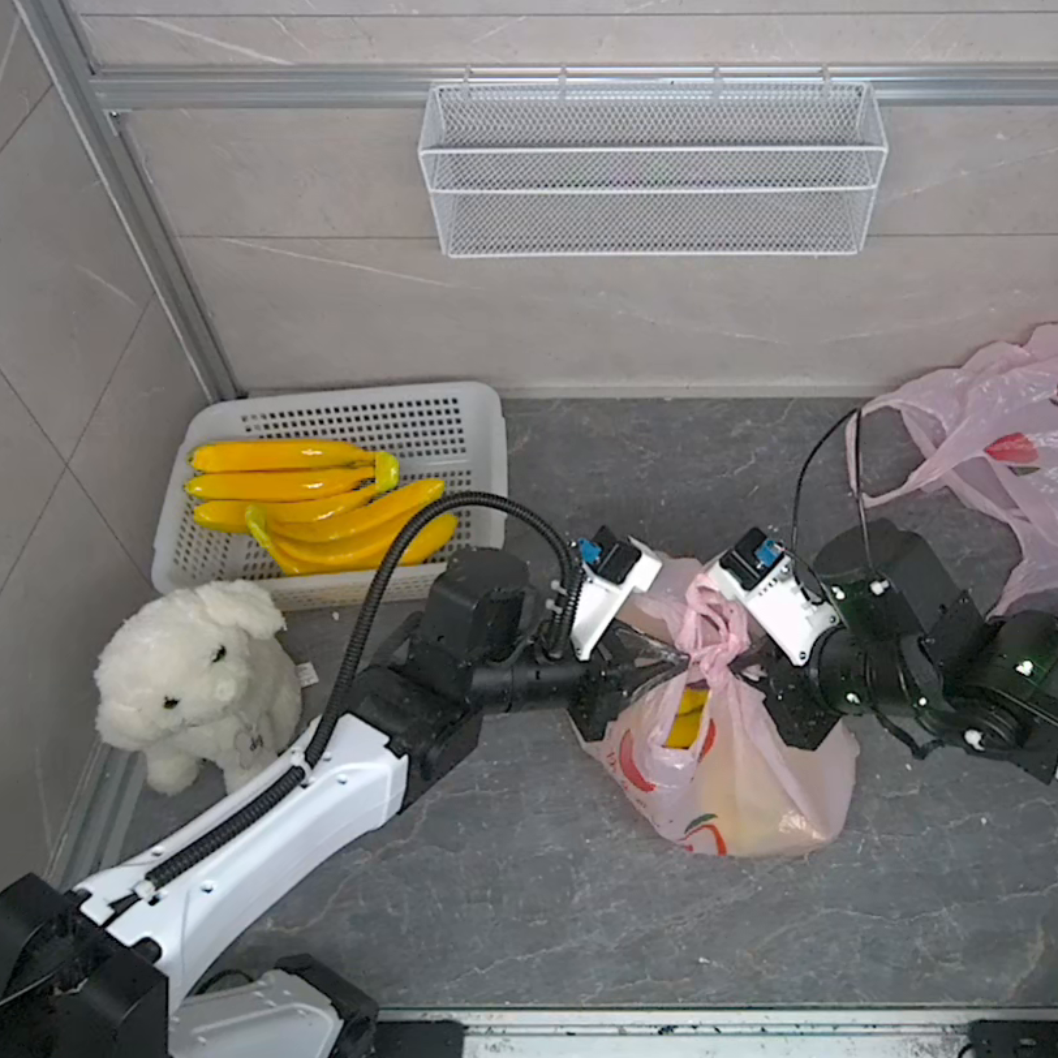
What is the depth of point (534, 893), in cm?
84.5
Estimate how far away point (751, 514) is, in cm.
111.0
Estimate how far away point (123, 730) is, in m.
0.759
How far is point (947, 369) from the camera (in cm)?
119.7
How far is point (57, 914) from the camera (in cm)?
43.1
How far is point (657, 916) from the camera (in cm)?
83.2
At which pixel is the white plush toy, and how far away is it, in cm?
(197, 680), 77.7 cm
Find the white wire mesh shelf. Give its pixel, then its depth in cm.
(530, 190), 101.2 cm
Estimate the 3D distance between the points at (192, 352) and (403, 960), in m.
0.764
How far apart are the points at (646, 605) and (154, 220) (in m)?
0.710
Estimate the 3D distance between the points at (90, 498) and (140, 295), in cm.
25.5
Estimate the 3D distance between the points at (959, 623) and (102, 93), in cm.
92.8
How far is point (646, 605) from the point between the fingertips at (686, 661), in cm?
6.5
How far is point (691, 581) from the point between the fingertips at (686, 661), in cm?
10.4
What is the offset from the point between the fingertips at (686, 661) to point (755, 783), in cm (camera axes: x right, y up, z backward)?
5.6, -10.0, -0.7
